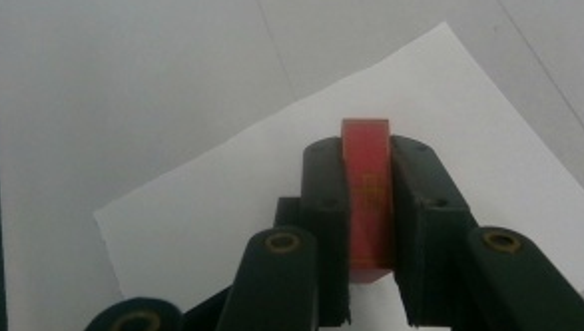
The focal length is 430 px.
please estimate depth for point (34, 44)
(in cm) Looks like 17.9 cm.
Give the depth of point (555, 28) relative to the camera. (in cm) About 15.9 cm.
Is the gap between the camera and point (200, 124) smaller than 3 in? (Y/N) N
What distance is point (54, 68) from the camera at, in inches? Roughly 6.9 in.
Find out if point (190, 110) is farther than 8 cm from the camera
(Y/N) Y
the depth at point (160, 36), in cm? The depth is 17.5 cm.
